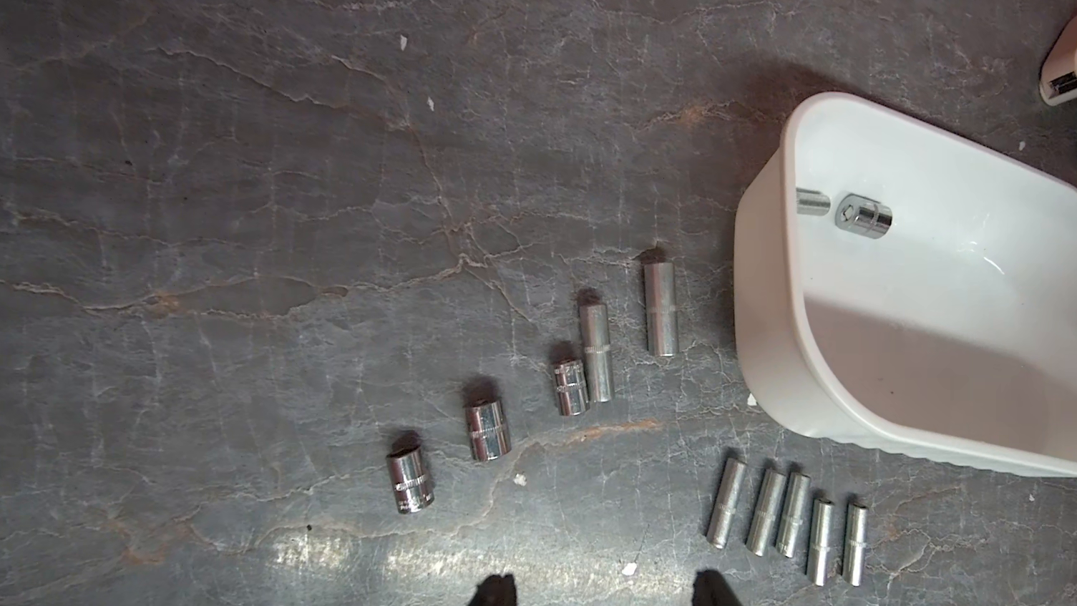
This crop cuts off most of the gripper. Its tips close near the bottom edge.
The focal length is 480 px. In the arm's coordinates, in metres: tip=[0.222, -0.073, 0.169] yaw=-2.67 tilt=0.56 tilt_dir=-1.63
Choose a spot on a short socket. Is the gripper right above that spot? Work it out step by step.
Short socket: at (489, 441)
Going straight down, the gripper lands at: (510, 434)
Gap right in the image ≈ -0.010 m
Gap up in the image ≈ 0.000 m
Image right, in the arm's axes = (cos(yaw), sin(yaw)) = (cos(-2.67), sin(-2.67)) = (-0.891, -0.454)
Image up, in the arm's axes = (-sin(yaw), cos(yaw)) = (0.454, -0.891)
Move = gap right × image right + gap up × image up = -0.010 × (-0.891, -0.454) + 0.000 × (0.454, -0.891) = (0.009, 0.005) m
Goal = tip + move = (0.222, -0.073) + (0.009, 0.005) = (0.231, -0.068) m
Length of the move = √(0.009² + 0.005²) = 0.010 m
Lined up (within 0.02 m)? 0.010 < 0.02, so yes
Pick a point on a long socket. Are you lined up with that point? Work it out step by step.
Long socket: at (728, 494)
Going straight down, the gripper lands at: (510, 434)
Gap right in the image ≈ 0.124 m
Gap up in the image ≈ -0.041 m
Image right, in the arm's axes = (cos(yaw), sin(yaw)) = (cos(-2.67), sin(-2.67)) = (-0.891, -0.454)
Image up, in the arm's axes = (-sin(yaw), cos(yaw)) = (0.454, -0.891)
Move = gap right × image right + gap up × image up = 0.124 × (-0.891, -0.454) + (-0.041) × (0.454, -0.891) = (-0.129, -0.020) m
Goal = tip + move = (0.222, -0.073) + (-0.129, -0.020) = (0.093, -0.093) m
Length of the move = √((-0.129)² + (-0.020)²) = 0.131 m
Lined up (within 0.02 m)? 0.131 ≥ 0.02, so no
